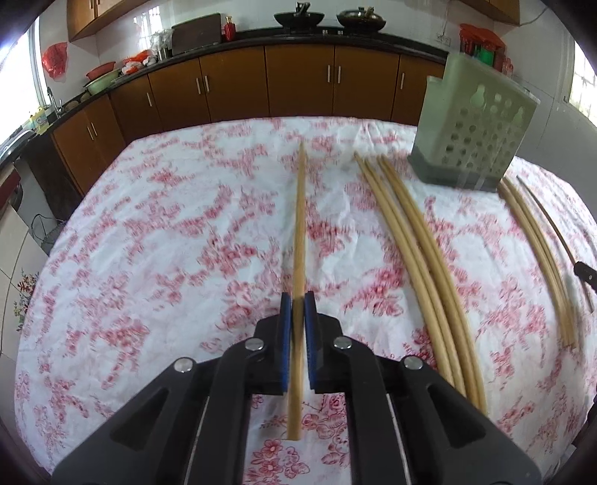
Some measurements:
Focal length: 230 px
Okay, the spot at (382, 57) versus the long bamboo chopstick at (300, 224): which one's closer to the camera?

The long bamboo chopstick at (300, 224).

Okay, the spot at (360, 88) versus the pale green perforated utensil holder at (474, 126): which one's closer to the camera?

The pale green perforated utensil holder at (474, 126).

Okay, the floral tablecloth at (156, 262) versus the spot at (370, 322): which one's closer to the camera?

The spot at (370, 322).

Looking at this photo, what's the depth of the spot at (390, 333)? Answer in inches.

4.7 inches.

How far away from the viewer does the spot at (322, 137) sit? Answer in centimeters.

26.3 centimeters.

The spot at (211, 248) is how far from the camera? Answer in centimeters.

15.9 centimeters.

